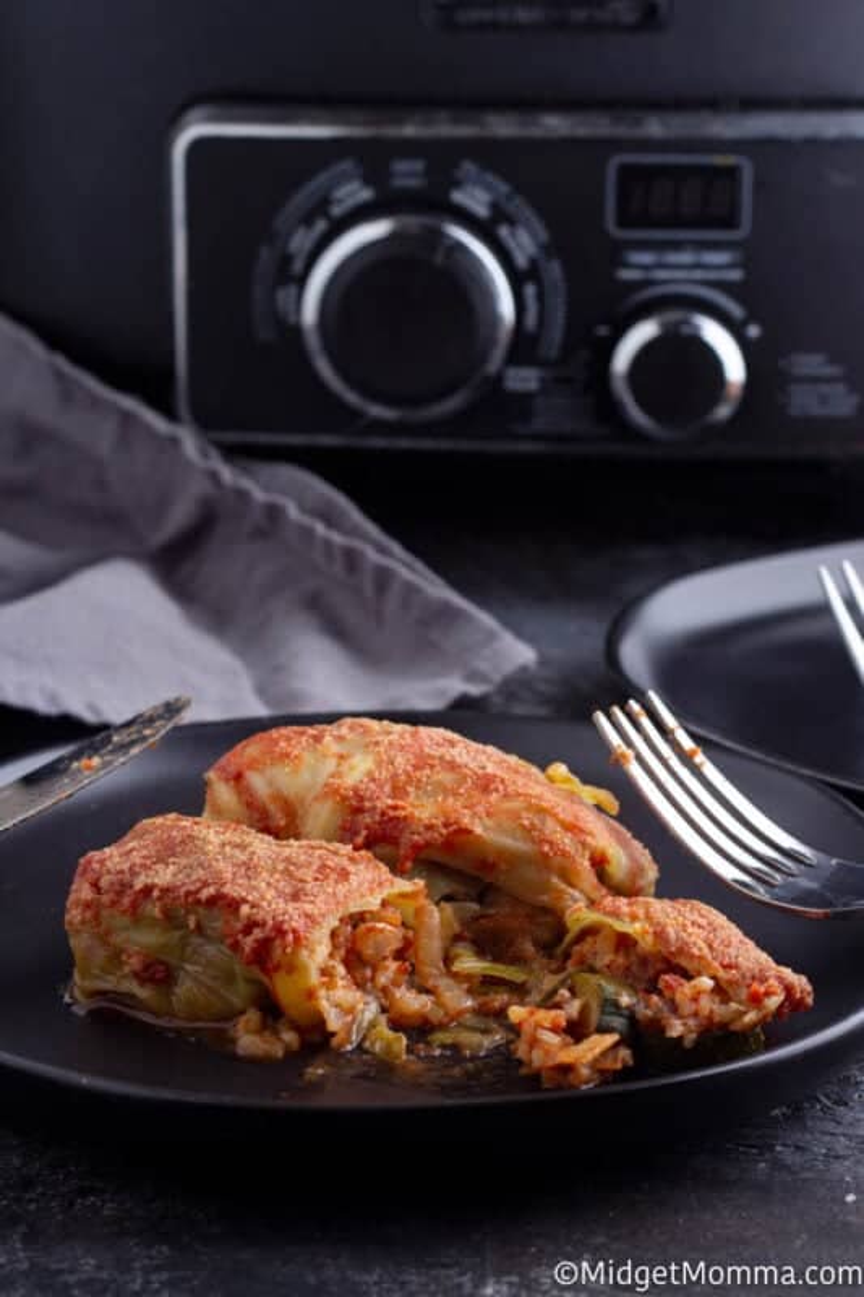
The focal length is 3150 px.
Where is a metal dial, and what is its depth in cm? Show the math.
Position in the image: (407, 316)
Opposite edges: (300, 326), (514, 305)
Size in pixels = √((514 − 300)² + (326 − 305)²) = 215 px
Physical size ≈ 6.8 cm
Depth = focal length × physical size / size in pixels = 3150 × 6.8 / 215 = 99.6 cm
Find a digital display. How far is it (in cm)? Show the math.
Position in the image: (680, 196)
Opposite edges: (615, 196), (744, 196)
Size in pixels = 744 − 615 = 129 px
Physical size ≈ 4.1 cm
Depth = focal length × physical size / size in pixels = 3150 × 4.1 / 129 = 100.1 cm
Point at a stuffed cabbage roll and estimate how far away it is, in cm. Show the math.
Position in the image: (432, 809)
Opposite edges: (221, 761), (652, 861)
Size in pixels = √((652 − 221)² + (861 − 761)²) = 442 px
Physical size ≈ 9.8 cm
Depth = focal length × physical size / size in pixels = 3150 × 9.8 / 442 = 69.8 cm
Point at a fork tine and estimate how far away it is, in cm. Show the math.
Position in the image: (673, 814)
Opposite edges: (592, 717), (762, 898)
Size in pixels = √((762 − 592)² + (898 − 717)²) = 248 px
Physical size ≈ 5.4 cm
Depth = focal length × physical size / size in pixels = 3150 × 5.4 / 248 = 68.6 cm
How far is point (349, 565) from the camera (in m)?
0.972
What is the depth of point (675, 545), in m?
1.051
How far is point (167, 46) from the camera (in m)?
1.015
